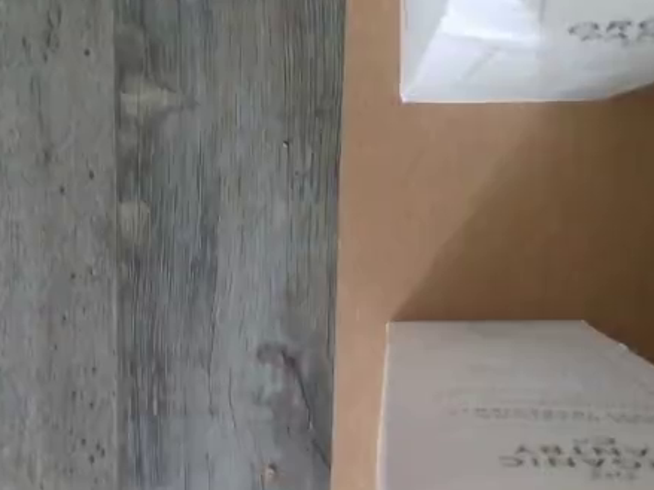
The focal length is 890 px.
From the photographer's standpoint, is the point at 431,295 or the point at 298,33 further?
the point at 298,33

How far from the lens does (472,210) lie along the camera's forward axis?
11.55 inches

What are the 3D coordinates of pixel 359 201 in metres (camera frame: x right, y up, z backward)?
(0.011, 0.014, -0.296)

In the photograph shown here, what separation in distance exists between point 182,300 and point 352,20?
141mm

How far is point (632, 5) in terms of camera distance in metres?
0.117

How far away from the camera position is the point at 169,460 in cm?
37.6

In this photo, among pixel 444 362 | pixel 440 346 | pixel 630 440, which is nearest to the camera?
pixel 630 440

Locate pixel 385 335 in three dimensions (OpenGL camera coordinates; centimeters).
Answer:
(1.9, -3.0, -29.7)

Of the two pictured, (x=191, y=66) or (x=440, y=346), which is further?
(x=191, y=66)

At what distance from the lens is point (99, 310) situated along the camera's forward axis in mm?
372

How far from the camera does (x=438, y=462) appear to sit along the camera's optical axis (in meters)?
0.135

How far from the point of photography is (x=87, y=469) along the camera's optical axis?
0.377 meters

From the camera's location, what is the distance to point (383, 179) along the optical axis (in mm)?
295

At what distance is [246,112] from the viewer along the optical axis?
1.198 feet

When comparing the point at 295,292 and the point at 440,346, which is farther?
the point at 295,292

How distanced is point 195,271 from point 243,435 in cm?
7.1

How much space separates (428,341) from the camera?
9.95 inches

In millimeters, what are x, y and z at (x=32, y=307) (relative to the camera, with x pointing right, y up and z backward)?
(-120, -25, -372)

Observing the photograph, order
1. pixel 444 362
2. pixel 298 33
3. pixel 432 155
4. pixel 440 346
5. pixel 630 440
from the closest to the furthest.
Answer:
pixel 630 440 < pixel 444 362 < pixel 440 346 < pixel 432 155 < pixel 298 33

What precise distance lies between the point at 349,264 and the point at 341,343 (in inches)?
1.05

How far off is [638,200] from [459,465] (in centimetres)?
18.2

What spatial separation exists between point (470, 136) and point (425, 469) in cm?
17.7

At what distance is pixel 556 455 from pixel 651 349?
169 millimetres
